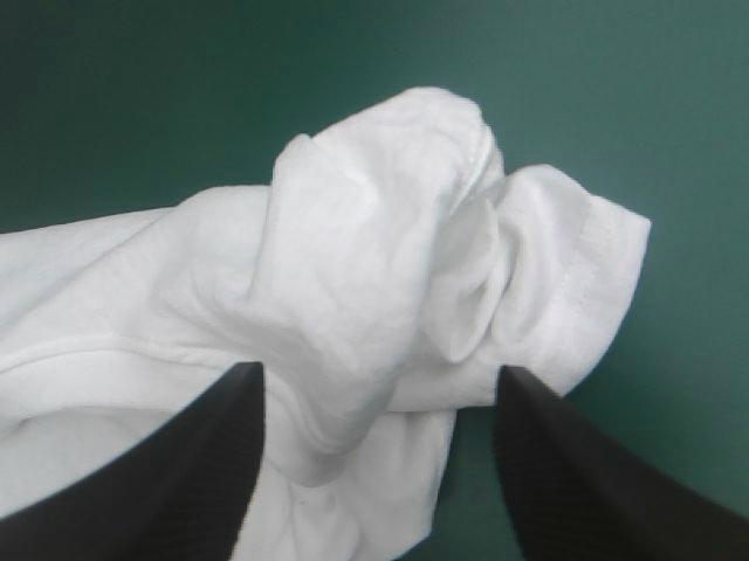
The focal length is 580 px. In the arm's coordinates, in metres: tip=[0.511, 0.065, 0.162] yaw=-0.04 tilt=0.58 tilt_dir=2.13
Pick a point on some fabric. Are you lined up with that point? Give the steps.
Fabric: pixel (396, 269)
Spot straight below the gripper: (434, 381)
Error right in the picture: about 0.001 m
Error up in the picture: about 0.030 m
Picture right, in the arm's axes = (cos(yaw), sin(yaw)) = (cos(-0.04), sin(-0.04)) = (0.999, -0.040)
Picture up, in the arm's axes = (-sin(yaw), cos(yaw)) = (0.040, 0.999)
Move = error right * picture right + error up * picture up = 0.001 * (0.999, -0.040) + 0.030 * (0.040, 0.999) = (0.002, 0.030) m
Goal = tip + move = (0.511, 0.065) + (0.002, 0.030) = (0.513, 0.095) m
Distance to move = sqrt(0.002^2 + 0.030^2) = 0.030 m
Lined up (within 0.02 m)? 0.030 >= 0.02, so no
